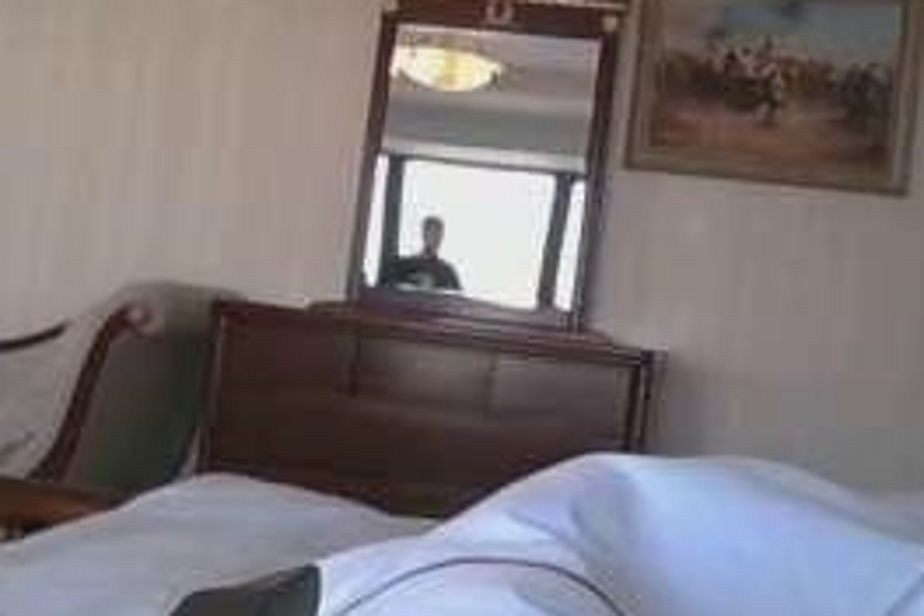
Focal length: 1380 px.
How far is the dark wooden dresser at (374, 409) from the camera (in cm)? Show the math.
Physical size ≈ 109.0 cm
Endpoints: (213, 391), (644, 440)
Size in pixels = √((644 - 213)² + (440 - 391)²) = 434 px
Depth = focal length · physical size / size in pixels = 1380 · 109.0 / 434 = 346.6 cm
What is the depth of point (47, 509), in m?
2.027
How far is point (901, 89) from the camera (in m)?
3.751
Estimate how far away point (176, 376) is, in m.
3.580
